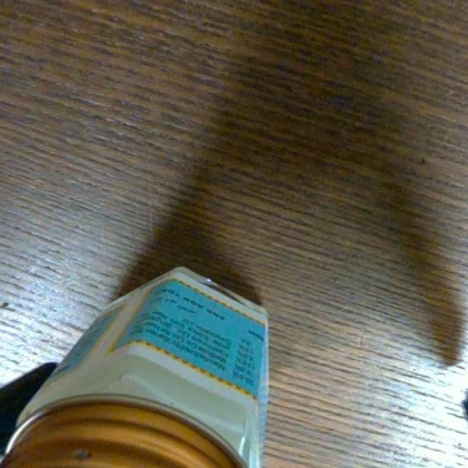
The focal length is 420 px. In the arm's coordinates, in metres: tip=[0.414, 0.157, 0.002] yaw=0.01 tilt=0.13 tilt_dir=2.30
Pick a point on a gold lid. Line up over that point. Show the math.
Gold lid: pixel (102, 434)
Spot straight below the gripper: (272, 354)
Error right in the picture ≈ -0.020 m
Error up in the picture ≈ 0.019 m (measured in the arm's xy plane; from this camera angle, the point appears below the landing spot)
Picture right, in the arm's axes = (cos(yaw), sin(yaw)) = (cos(0.01), sin(0.01)) = (1.000, 0.010)
Picture up, in the arm's axes = (-sin(yaw), cos(yaw)) = (-0.010, 1.000)
Move = error right × picture right + error up × picture up = -0.020 × (1.000, 0.010) + 0.019 × (-0.010, 1.000) = (-0.020, 0.019) m
Goal = tip + move = (0.414, 0.157) + (-0.020, 0.019) = (0.394, 0.176) m
Distance to move = √((-0.020)² + 0.019²) = 0.028 m
Lined up before the move (within 0.02 m)? 0.028 ≥ 0.02, so no
